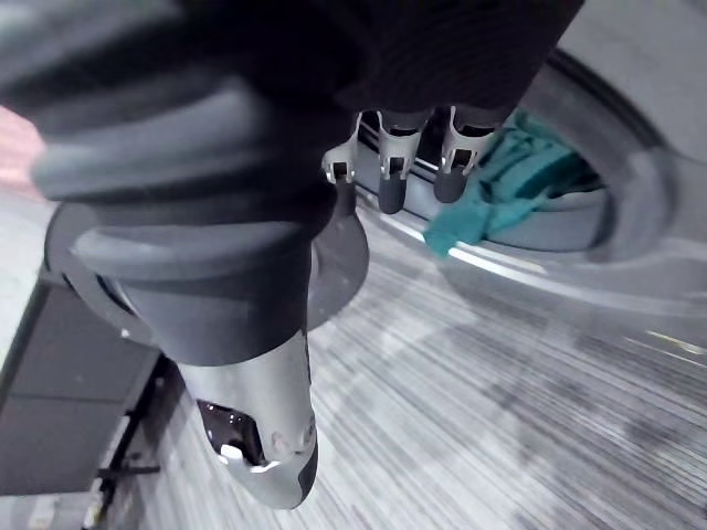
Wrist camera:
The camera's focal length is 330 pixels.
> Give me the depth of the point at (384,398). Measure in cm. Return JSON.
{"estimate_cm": 73.3}
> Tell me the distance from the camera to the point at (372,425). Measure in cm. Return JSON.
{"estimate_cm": 73.2}
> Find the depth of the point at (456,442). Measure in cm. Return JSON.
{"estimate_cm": 60.4}
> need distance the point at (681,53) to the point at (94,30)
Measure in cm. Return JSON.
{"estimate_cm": 14.8}
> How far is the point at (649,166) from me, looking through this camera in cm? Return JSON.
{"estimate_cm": 13.8}
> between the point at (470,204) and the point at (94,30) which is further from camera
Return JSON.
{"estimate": "point at (470,204)"}
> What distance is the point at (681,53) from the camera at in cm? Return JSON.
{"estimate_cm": 9.7}
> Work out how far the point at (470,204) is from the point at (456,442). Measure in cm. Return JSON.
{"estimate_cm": 45.7}
